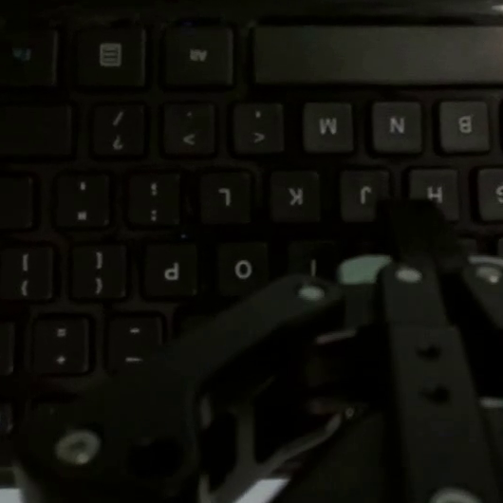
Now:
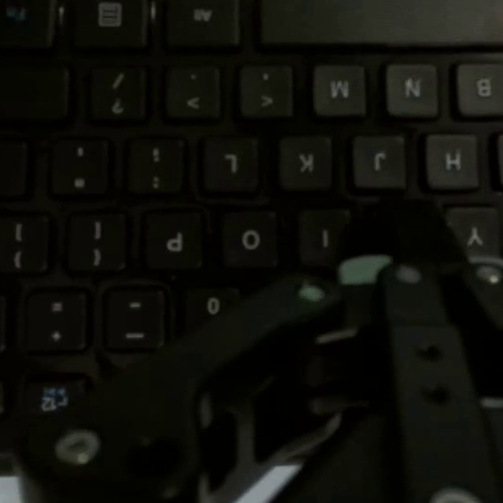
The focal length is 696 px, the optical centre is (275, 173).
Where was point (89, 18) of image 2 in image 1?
[91, 58]
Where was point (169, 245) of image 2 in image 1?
[166, 274]
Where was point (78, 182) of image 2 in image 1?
[81, 215]
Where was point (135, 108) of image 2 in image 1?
[134, 144]
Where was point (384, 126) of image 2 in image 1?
[371, 161]
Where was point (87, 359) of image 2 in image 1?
[90, 380]
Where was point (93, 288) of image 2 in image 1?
[95, 314]
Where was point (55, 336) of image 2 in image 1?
[60, 360]
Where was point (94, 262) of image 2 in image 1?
[96, 290]
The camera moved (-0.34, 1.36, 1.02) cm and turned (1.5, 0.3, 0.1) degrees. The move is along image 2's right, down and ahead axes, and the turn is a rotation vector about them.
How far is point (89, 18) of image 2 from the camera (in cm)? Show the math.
Same point in image 1: (91, 58)
Lens distortion: small
Without the rotation = (91, 58) rotated by (-1.5, -0.3, -0.1) degrees = (88, 77)
Disparity in y = 77 - 18 = 59 px
Pixels from centre = 77 - 173 = -96 px
Depth = (focal length * move down - pixels from centre * move ahead) / disparity = (696 * 1.36 - (-96) * 1.02) / 59 = (946.56 - (-97.92)) / 59 = 1044.48 / 59 = 17.7 cm
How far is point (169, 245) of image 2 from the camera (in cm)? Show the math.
Same point in image 1: (166, 274)
Lens distortion: small
Without the rotation = (166, 274) rotated by (-1.5, -0.3, -0.1) degrees = (162, 293)
Disparity in y = 293 - 245 = 48 px
Pixels from centre = 293 - 173 = 120 px
Depth = (focal length * move down - pixels from centre * move ahead) / disparity = (696 * 1.36 - 120 * 1.02) / 48 = (946.56 - 122.4) / 48 = 824.16 / 48 = 17.2 cm
